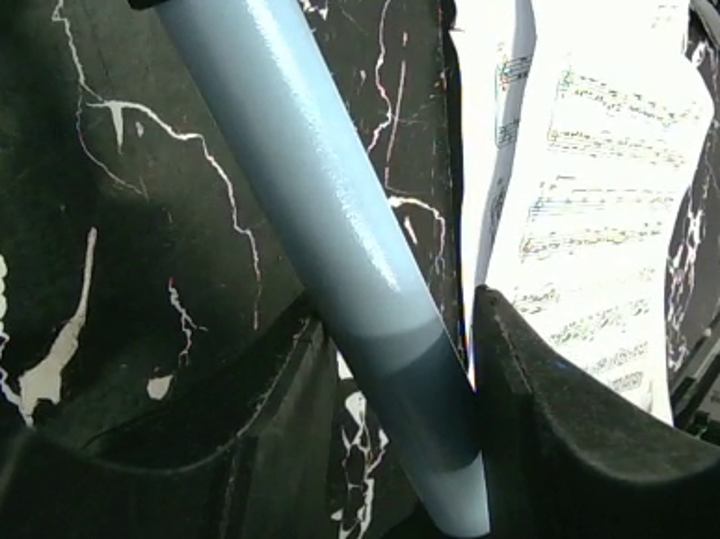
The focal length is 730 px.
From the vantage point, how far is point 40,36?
128 mm

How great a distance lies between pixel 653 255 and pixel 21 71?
0.34 m

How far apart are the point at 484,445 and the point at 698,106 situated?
0.35 meters

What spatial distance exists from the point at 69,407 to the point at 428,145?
124 millimetres

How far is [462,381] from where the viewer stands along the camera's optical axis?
0.10 m

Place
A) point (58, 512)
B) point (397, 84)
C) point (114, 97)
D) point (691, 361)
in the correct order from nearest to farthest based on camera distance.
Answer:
1. point (58, 512)
2. point (114, 97)
3. point (397, 84)
4. point (691, 361)

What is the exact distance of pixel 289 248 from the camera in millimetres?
115

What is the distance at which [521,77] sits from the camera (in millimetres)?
241

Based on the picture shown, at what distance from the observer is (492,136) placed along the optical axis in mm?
238

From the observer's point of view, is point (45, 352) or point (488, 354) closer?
point (488, 354)

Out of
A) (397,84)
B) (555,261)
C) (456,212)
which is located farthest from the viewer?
(555,261)

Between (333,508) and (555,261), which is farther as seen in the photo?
(555,261)

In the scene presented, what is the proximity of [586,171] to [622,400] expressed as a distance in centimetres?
21.6

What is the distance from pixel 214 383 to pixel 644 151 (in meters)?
0.28

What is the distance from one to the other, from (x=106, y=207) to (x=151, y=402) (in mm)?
45

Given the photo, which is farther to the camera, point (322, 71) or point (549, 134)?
point (549, 134)

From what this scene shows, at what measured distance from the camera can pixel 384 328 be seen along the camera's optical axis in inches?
4.67

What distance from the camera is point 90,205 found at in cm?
14.2

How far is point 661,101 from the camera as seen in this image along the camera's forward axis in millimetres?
320

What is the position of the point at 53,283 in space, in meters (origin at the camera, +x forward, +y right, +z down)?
(0.140, -0.057, 0.002)

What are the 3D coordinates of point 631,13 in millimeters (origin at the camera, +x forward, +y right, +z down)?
(302, 118, -111)

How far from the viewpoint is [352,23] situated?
0.606 ft

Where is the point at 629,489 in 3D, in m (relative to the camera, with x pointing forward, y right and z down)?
(0.038, 0.014, 0.012)
